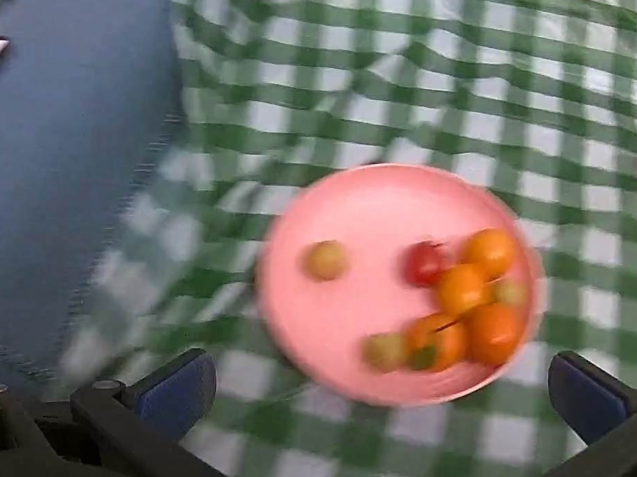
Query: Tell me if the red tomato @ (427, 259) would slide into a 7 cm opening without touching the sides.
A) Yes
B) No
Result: A
